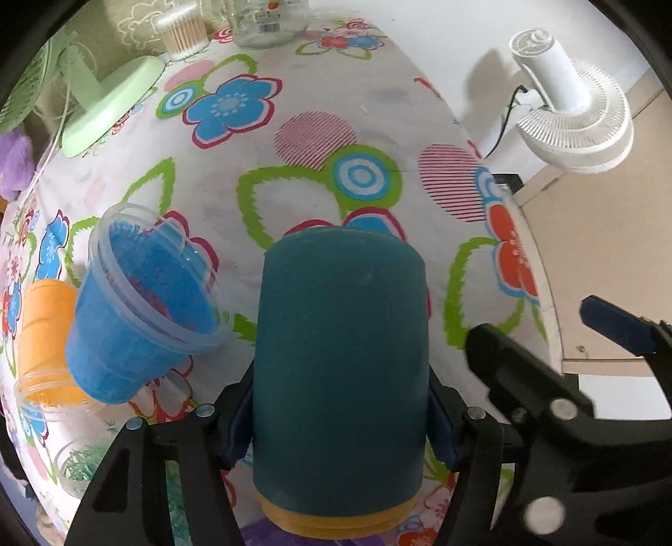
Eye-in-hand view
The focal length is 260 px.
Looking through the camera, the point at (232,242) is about 5.3 inches away.
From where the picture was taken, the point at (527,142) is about 13.4 inches away.
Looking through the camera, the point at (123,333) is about 2.5 inches away.
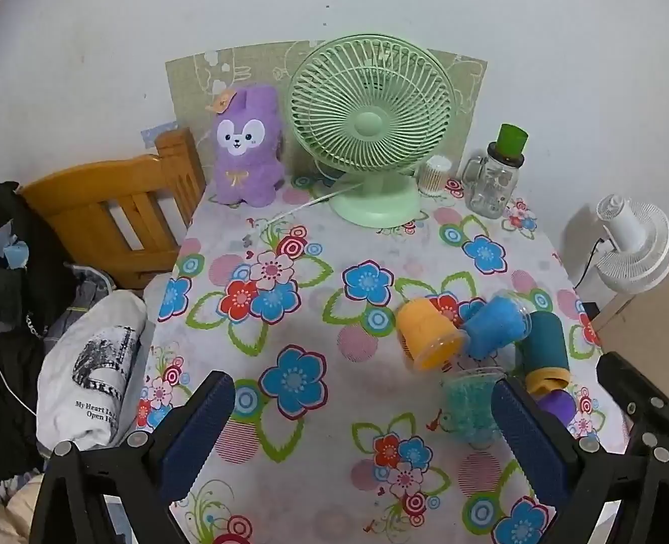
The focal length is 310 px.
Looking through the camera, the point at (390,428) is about 12.8 inches away.
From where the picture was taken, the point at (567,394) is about 11.2 inches away.
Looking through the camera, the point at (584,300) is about 45.7 inches away.
